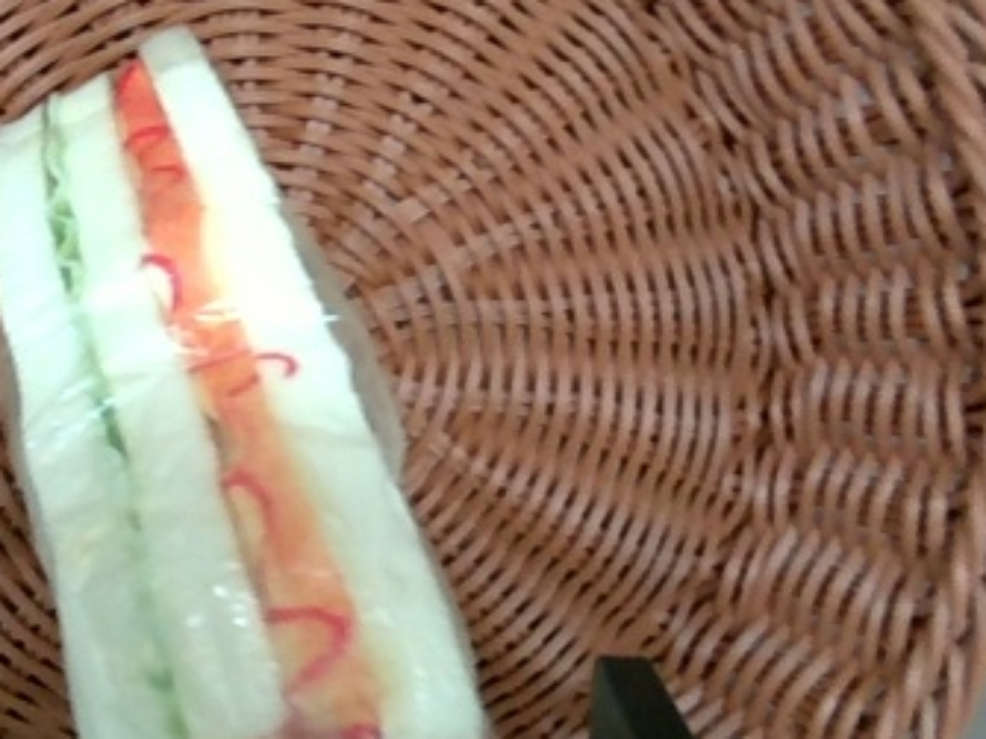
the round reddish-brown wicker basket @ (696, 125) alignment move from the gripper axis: 8.9 cm to the right and 7.8 cm up
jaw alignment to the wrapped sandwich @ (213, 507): 0.6 cm to the left and 2.7 cm up
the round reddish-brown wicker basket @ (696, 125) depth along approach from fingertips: 10.0 cm
